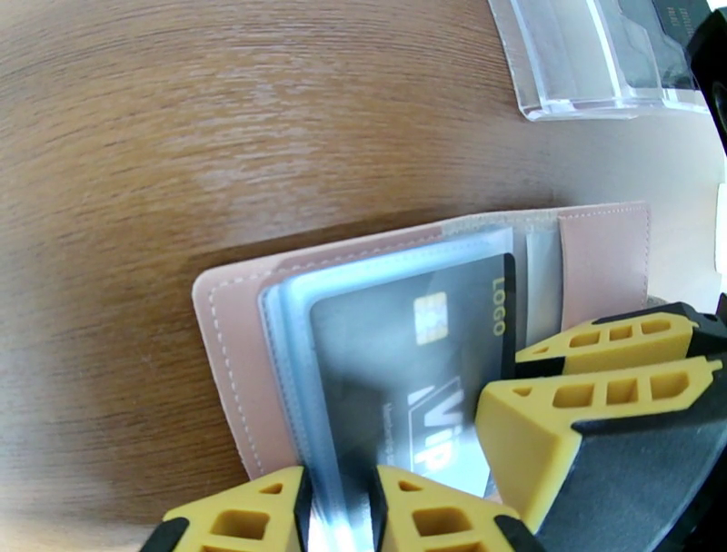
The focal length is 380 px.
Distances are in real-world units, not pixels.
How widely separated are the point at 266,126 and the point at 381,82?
2.9 centimetres

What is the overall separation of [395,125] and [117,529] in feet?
0.42

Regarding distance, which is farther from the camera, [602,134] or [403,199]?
[602,134]

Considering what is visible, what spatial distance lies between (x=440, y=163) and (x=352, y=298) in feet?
0.13

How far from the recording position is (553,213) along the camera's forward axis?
0.10 metres

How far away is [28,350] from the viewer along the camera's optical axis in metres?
0.06

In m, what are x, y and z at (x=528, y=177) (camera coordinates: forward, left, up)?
(0.102, -0.055, 0.033)

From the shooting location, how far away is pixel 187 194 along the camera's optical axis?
6.8 cm

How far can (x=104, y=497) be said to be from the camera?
71mm

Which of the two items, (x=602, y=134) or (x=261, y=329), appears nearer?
(x=261, y=329)

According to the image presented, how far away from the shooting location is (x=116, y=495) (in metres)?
0.07

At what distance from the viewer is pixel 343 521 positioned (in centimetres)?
9.0

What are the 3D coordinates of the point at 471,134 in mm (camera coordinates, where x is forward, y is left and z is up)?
(91, -33, 40)

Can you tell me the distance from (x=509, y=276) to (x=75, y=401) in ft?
0.36

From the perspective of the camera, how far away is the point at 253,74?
0.07 m

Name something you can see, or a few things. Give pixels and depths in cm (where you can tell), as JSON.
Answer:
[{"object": "card holder", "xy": [228, 364], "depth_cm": 7.6}, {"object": "credit card", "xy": [401, 364], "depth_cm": 8.6}, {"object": "clear box", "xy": [582, 55]}, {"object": "table", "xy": [228, 119], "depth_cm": 6.8}]

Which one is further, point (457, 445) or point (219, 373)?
point (457, 445)

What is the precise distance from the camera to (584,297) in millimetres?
107
